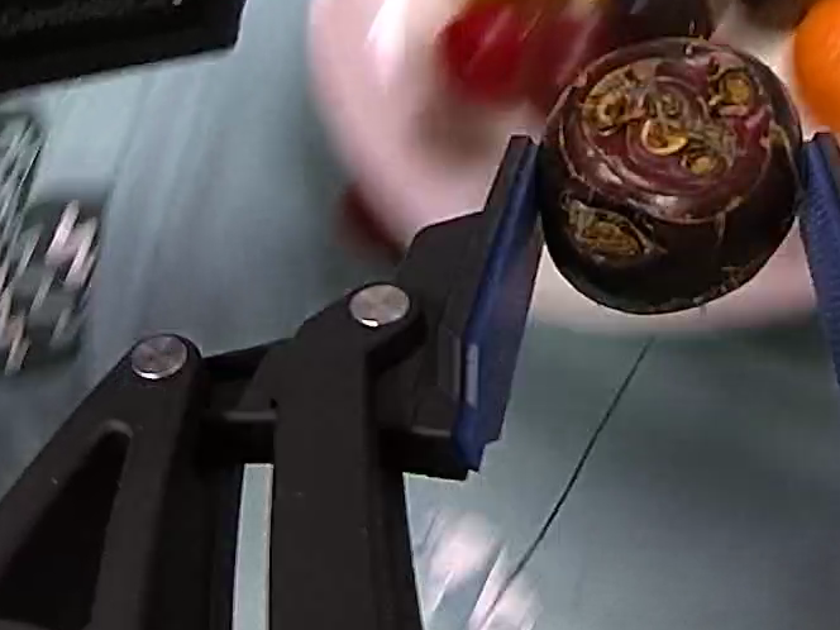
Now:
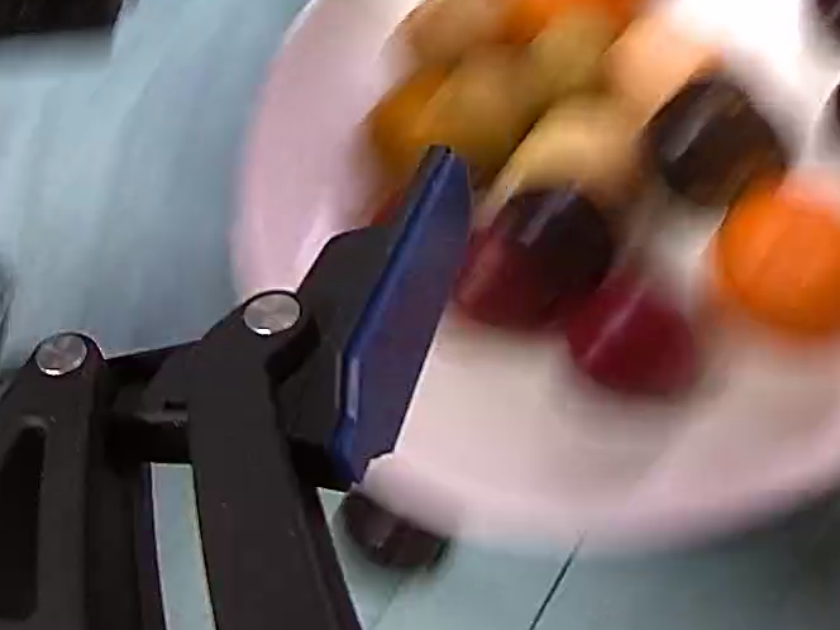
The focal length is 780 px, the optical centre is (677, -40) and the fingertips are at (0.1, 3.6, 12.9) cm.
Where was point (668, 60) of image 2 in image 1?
out of view
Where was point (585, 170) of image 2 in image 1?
out of view
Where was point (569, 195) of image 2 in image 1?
out of view
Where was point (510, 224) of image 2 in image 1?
[609, 2]
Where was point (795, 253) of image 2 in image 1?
out of view
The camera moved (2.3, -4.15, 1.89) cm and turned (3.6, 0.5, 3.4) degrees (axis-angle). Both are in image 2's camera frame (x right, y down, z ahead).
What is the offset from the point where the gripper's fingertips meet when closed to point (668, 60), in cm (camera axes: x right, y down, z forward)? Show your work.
Same point in image 1: out of view, so can't triangulate
Estimated depth ~ 23.2 cm
Right of the camera = (x - centre x) * depth / focal length = (668 - 677) * 23.2 / 780 = -0.3 cm
Down from the camera = (y - centre y) * depth / focal length = (60 - (-40)) * 23.2 / 780 = 3.0 cm
Offset = (right, down, depth) - fingertips = (-0.3, 3.0, 23.2) - (0.1, 3.6, 12.9) = (-0.4, -0.6, 10.3) cm
Would closing now pinch that exact spot? no
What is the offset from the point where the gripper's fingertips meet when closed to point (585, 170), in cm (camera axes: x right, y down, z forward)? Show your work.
Same point in image 1: out of view, so can't triangulate
Estimated depth ~ 21.0 cm
Right of the camera ~ -2.6 cm
Down from the camera ~ 5.8 cm
Offset = (right, down, depth) - fingertips = (-2.6, 5.8, 21.0) - (0.1, 3.6, 12.9) = (-2.7, 2.2, 8.1) cm
Would closing now pinch that exact spot? no
